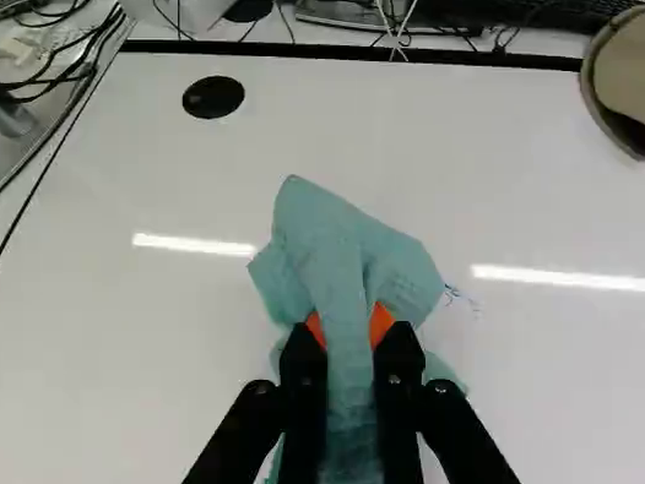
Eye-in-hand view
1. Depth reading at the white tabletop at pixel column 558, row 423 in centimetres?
23.1 cm.
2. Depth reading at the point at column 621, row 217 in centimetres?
31.9 cm.
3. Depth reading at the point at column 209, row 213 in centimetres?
36.5 cm.
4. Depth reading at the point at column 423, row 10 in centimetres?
48.4 cm.
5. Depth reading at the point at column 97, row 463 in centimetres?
24.8 cm.
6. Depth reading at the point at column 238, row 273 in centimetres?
32.5 cm.
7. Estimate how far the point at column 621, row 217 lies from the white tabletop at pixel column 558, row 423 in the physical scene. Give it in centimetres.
25.9 cm.
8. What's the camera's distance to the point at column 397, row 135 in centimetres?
40.2 cm.
